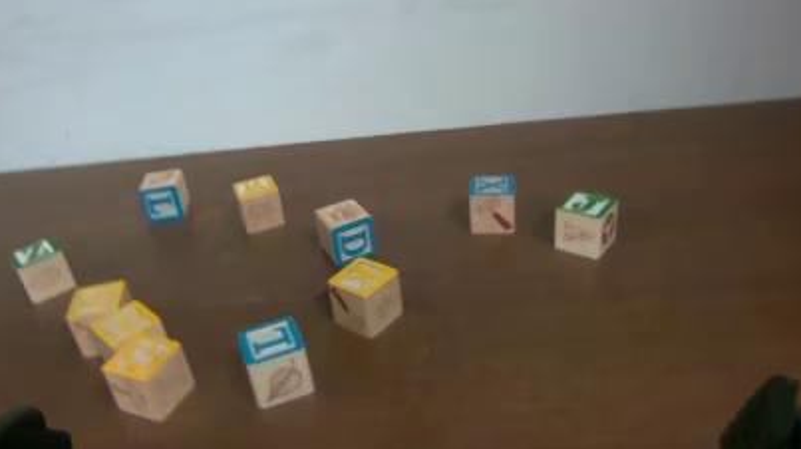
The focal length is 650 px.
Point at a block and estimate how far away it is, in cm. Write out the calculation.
Pixel: (587, 213)
Endpoints: (554, 219), (615, 229)
Span in pixels = sqrt((615 - 554)^2 + (229 - 219)^2) = 62 px
True span: about 3.8 cm
Distance from the camera = focal length * true span / span in pixels = 650 * 3.8 / 62 = 39.8 cm
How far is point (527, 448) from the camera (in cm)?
29.3
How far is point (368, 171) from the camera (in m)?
0.559
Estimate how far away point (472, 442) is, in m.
0.299
